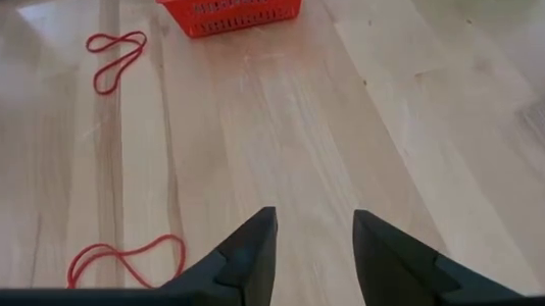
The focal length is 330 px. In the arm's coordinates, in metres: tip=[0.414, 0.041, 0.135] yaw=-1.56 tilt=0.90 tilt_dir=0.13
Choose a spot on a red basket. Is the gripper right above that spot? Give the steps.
Red basket: at (213, 10)
Where the gripper would land: (332, 291)
Offset right in the image ≈ -0.099 m
Offset up in the image ≈ 0.263 m
Image right, in the arm's axes = (cos(yaw), sin(yaw)) = (cos(-1.56), sin(-1.56)) = (0.011, -1.000)
Image up, in the arm's axes = (-sin(yaw), cos(yaw)) = (1.000, 0.011)
Move = offset right × image right + offset up × image up = -0.099 × (0.011, -1.000) + 0.263 × (1.000, 0.011) = (0.262, 0.102) m
Target = tip + move = (0.414, 0.041) + (0.262, 0.102) = (0.676, 0.143) m
Distance to move = √(0.262² + 0.102²) = 0.281 m
Lined up (within 0.02 m)? 0.281 ≥ 0.02, so no
